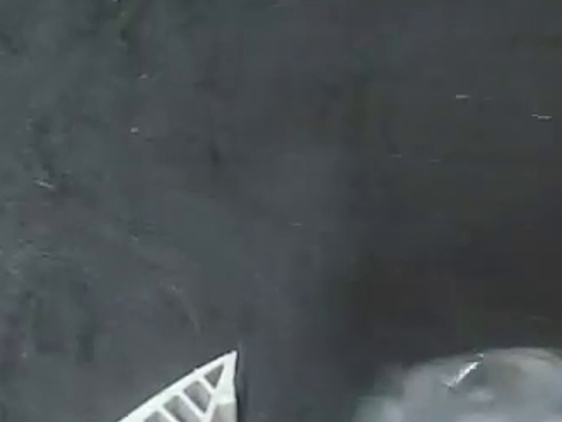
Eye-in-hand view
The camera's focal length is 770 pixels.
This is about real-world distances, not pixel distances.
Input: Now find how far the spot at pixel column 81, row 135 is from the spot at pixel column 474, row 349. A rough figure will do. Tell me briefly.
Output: I'd say 84mm.
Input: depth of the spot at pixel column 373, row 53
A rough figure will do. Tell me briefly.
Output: Roughly 141mm from the viewpoint.
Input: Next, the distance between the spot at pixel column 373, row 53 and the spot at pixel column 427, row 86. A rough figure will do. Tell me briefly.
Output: Approximately 11mm.
